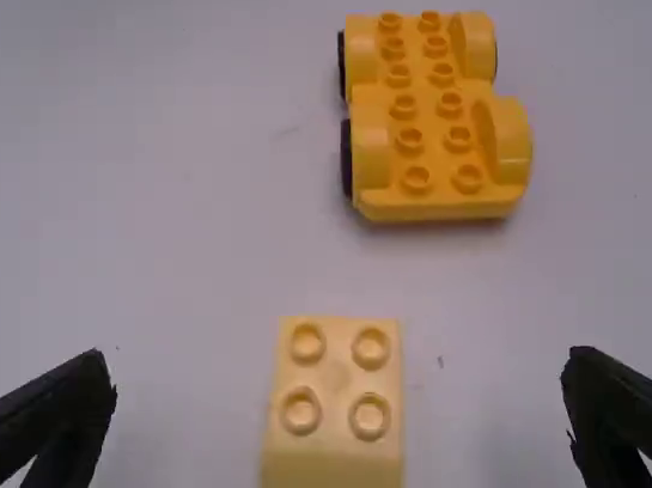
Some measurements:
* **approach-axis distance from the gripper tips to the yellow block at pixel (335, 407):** 0.6 centimeters
